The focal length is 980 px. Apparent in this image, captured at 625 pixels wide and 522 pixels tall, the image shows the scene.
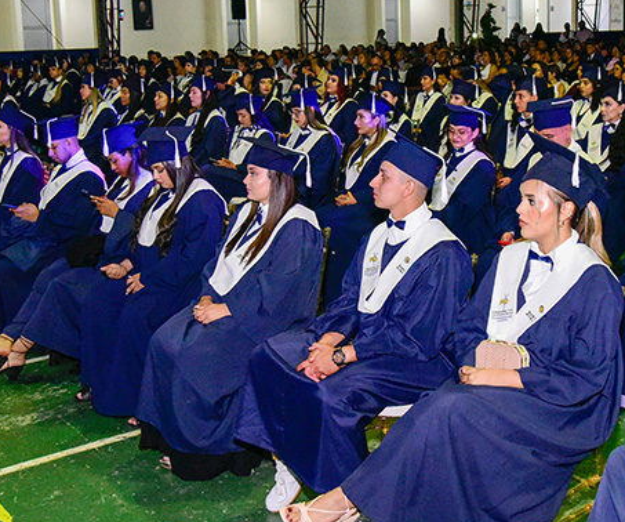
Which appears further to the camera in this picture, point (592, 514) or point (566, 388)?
point (566, 388)

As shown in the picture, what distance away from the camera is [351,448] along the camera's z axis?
3.78m

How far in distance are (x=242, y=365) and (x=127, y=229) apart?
1.64 metres

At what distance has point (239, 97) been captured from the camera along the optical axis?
1066cm

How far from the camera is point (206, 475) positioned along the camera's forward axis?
15.2 feet

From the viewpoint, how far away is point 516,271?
364cm

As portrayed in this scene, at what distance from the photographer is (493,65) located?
1768 cm

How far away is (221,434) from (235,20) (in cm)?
2367

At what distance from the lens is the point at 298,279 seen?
181 inches

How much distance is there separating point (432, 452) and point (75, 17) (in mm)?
25627

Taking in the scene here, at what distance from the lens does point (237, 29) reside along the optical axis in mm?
28349

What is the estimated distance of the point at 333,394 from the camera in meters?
3.75

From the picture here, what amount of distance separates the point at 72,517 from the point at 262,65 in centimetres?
1292

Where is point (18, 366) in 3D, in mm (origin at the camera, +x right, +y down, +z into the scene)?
(-1789, 645, 6071)

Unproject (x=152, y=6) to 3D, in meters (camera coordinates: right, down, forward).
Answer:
(-4.23, -6.75, 26.24)

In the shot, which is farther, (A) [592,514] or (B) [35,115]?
(B) [35,115]

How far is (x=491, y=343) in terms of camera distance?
3475 millimetres

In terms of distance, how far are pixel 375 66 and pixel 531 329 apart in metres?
15.0

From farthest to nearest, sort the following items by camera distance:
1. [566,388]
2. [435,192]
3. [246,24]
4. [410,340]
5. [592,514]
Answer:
[246,24], [435,192], [410,340], [566,388], [592,514]

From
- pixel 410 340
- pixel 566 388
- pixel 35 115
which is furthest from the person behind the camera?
pixel 35 115

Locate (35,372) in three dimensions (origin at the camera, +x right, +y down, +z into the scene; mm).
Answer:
(-1738, 698, 6244)

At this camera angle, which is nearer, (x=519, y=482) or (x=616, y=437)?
(x=519, y=482)

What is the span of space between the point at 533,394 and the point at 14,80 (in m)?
17.1
